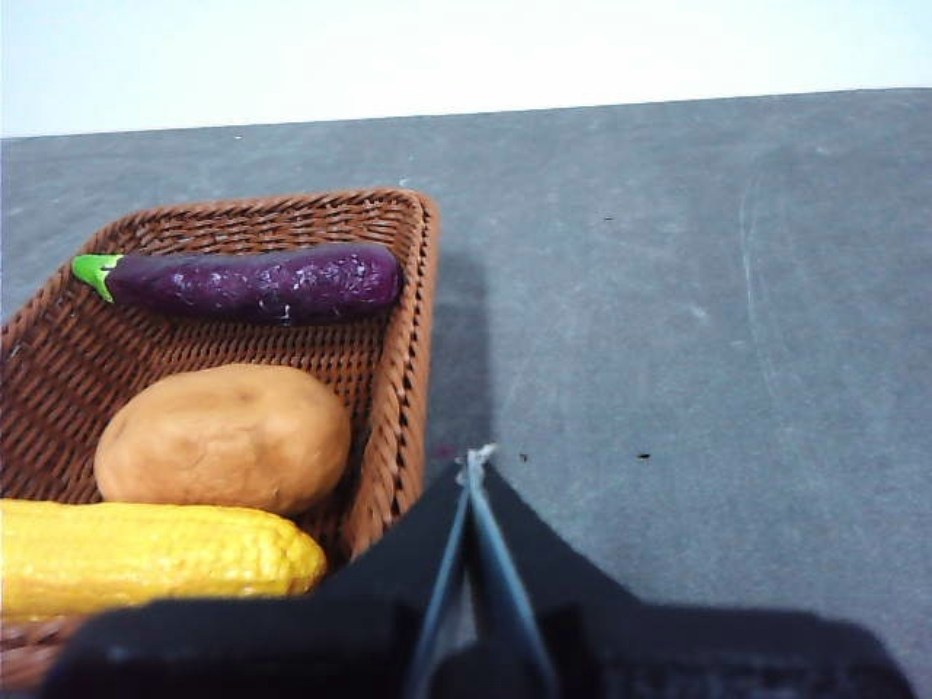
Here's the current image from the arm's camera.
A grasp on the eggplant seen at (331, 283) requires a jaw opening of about 3 cm.
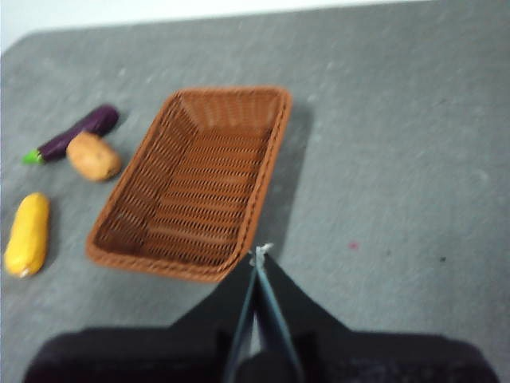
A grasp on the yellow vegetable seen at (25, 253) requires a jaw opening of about 5 cm.
